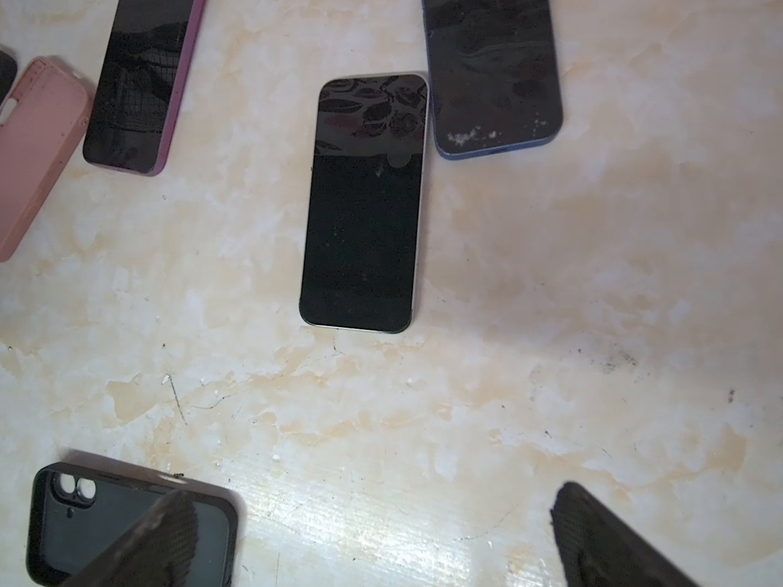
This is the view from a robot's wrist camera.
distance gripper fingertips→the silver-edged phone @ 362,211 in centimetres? 16.3 centimetres.
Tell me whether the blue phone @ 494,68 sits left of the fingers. No.
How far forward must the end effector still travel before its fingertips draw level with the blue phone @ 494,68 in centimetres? 18.5 centimetres.
